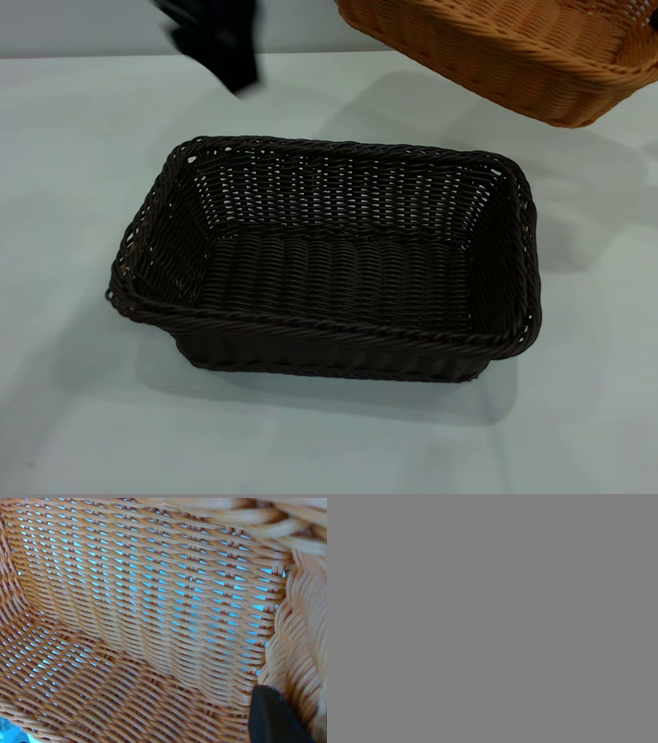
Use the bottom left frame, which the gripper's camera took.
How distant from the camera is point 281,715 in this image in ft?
0.33

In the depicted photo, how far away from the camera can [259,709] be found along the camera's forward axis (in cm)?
10.8

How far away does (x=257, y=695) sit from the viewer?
11.6 centimetres

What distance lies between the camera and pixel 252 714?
0.12 meters
